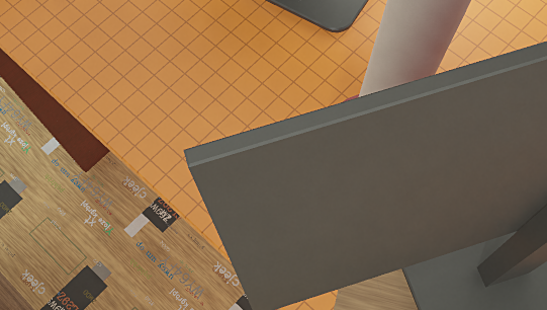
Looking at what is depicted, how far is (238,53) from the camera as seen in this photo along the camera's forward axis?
85.8cm

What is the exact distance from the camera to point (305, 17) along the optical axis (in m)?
0.87

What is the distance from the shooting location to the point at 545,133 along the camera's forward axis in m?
0.34

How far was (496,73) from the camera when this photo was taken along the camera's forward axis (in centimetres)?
24.7

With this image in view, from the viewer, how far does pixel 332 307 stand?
709 millimetres

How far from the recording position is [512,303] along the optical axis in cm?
69.1

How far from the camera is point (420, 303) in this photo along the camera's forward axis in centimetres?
69.6

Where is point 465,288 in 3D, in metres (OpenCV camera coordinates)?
(0.224, 0.155, 0.701)

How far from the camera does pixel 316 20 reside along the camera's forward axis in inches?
33.92

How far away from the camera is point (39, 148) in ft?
5.79
